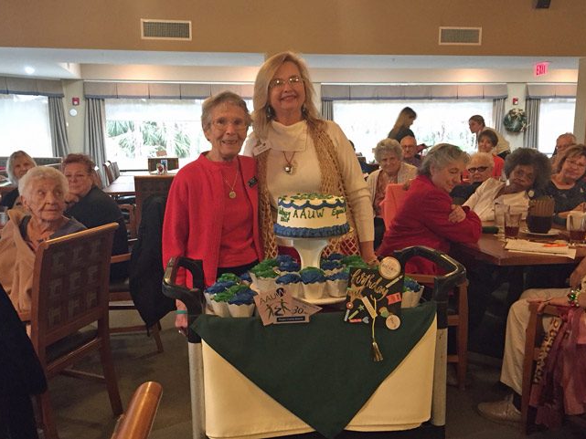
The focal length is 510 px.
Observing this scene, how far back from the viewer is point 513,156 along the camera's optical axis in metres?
2.79

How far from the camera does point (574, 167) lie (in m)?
3.06

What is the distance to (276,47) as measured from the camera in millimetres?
5328

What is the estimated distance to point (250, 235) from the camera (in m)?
1.67

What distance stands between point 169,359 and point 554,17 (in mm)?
5411

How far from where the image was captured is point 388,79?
963 centimetres

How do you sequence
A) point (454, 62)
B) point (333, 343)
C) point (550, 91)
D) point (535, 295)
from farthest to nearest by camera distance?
point (550, 91) > point (454, 62) > point (535, 295) > point (333, 343)

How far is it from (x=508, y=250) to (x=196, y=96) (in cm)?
777

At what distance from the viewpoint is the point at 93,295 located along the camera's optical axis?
85.9 inches

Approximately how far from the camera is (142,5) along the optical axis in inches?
198

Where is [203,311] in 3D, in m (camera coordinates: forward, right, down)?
(1.27, -0.22, 0.23)

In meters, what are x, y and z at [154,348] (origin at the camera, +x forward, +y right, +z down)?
(3.05, -0.83, 0.77)

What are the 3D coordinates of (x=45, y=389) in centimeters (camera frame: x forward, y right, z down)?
(166, -81, 56)

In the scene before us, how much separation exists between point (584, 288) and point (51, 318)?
2034 mm

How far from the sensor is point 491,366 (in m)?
2.73

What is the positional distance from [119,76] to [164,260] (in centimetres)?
808

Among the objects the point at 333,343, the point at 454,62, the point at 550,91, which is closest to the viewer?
the point at 333,343

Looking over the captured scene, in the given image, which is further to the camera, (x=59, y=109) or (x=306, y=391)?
(x=59, y=109)

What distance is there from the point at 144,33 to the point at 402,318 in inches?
186

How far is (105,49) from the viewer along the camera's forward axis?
5.10 m

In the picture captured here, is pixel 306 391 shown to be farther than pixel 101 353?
No

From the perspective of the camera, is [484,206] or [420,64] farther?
[420,64]

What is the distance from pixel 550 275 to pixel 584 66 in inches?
165
